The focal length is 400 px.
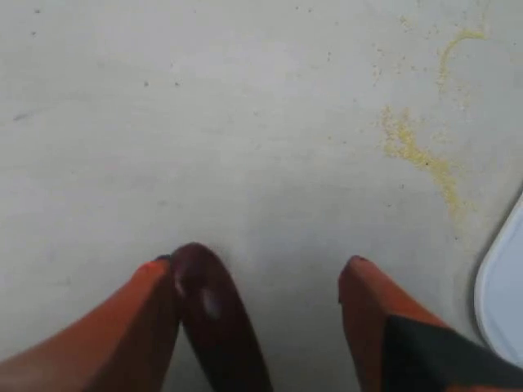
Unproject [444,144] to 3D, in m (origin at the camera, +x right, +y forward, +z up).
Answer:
(0.104, 0.228, 0.019)

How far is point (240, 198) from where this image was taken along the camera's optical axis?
0.168 metres

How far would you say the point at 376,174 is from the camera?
0.666 feet

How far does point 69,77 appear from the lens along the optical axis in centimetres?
14.2

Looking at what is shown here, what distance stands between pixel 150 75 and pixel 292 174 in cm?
7.2

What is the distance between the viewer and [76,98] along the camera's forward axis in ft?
0.469

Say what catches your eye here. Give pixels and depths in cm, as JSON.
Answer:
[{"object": "dark reddish-brown wooden spoon", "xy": [209, 311], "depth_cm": 11.7}]

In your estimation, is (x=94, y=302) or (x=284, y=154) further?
(x=284, y=154)

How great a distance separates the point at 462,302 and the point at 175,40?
19.9 centimetres

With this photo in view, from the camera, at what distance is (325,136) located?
191mm

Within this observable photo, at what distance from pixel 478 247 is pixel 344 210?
0.097 m

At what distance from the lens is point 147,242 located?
0.149m

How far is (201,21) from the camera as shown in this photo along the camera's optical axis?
6.58 inches

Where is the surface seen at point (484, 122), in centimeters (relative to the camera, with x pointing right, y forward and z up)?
(13.5, 24.5, 3.4)

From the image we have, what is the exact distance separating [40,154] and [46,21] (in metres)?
0.046

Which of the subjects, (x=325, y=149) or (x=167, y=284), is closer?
(x=167, y=284)

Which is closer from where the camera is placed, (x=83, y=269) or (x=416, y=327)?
(x=416, y=327)

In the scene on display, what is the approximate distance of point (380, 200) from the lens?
0.202 meters
